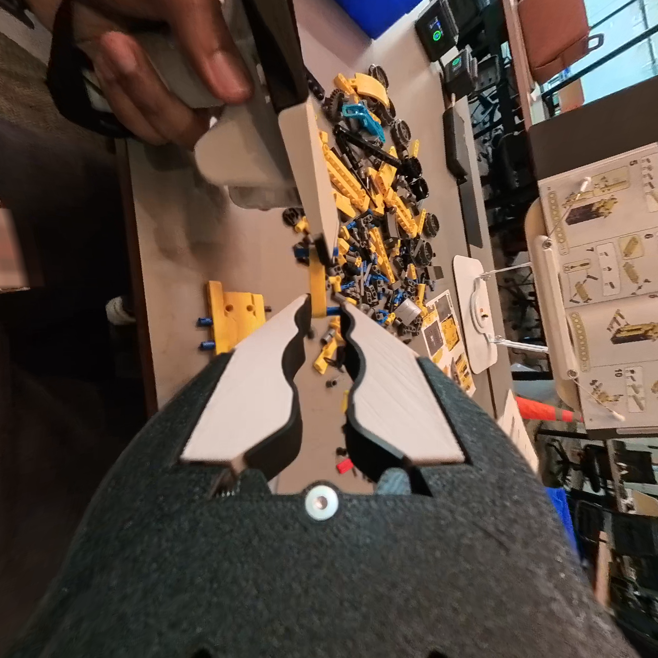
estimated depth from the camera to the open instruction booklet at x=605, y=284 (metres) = 0.373
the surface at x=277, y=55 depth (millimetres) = 107
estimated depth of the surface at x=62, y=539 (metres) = 0.208
